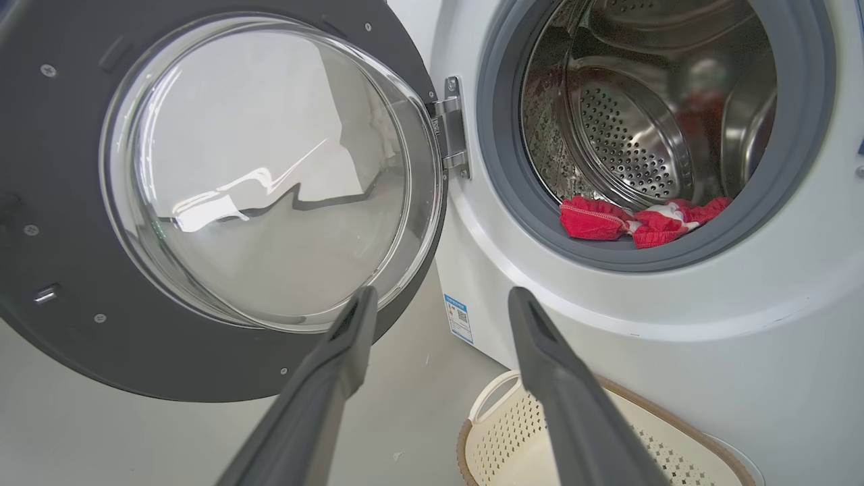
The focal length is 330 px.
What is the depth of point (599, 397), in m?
0.067
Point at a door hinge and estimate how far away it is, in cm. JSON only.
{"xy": [448, 122], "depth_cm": 46.2}
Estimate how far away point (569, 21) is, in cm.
59.9
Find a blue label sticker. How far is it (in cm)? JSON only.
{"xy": [457, 311], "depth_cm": 69.4}
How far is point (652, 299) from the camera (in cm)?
37.2
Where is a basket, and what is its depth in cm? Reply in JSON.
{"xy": [505, 456], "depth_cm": 51.1}
